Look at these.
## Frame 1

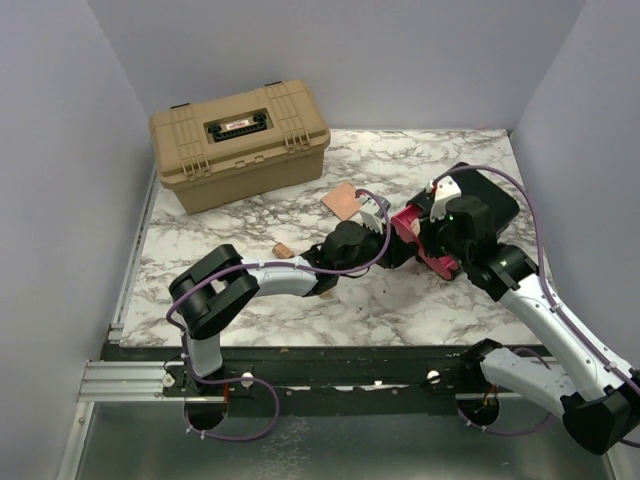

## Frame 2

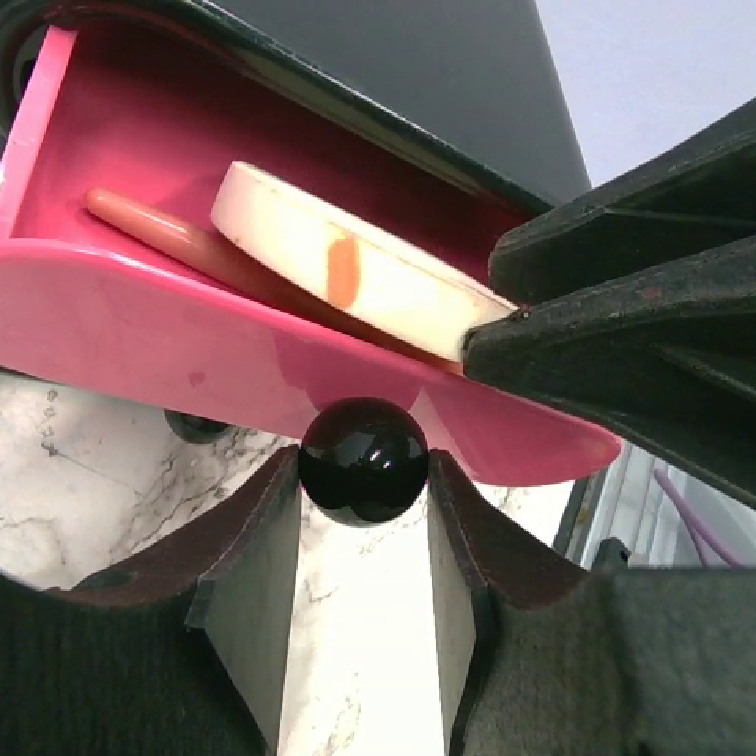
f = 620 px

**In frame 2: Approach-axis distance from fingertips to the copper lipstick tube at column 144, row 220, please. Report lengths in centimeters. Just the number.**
4.4

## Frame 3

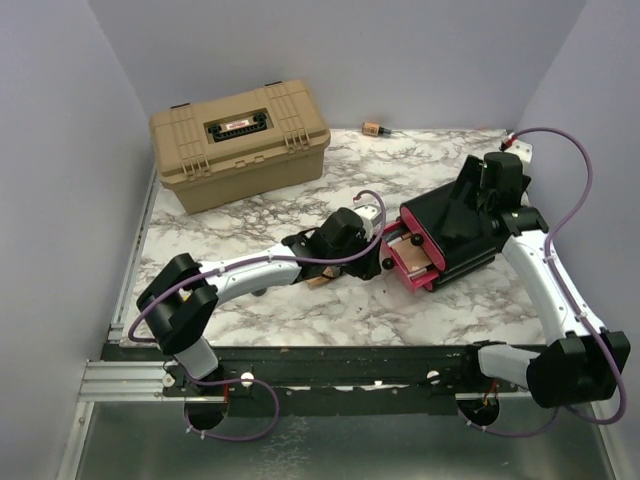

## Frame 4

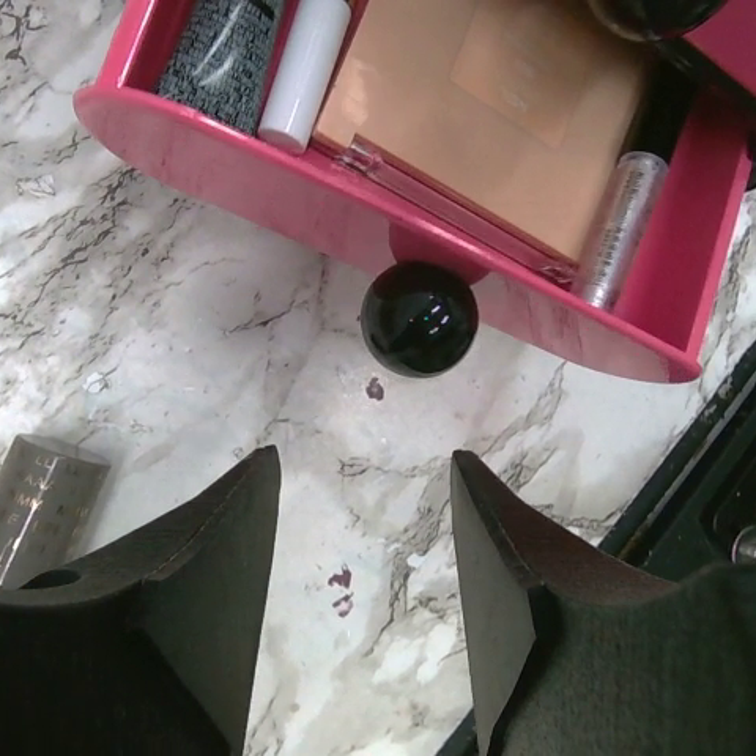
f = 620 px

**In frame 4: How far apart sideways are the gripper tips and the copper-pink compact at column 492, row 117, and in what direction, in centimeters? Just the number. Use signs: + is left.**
-3.6

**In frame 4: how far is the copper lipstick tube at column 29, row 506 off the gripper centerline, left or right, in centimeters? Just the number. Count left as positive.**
10.3

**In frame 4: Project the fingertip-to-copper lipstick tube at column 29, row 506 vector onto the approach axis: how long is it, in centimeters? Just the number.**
0.9

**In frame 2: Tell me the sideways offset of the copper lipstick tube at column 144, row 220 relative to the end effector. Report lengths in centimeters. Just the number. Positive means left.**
5.3

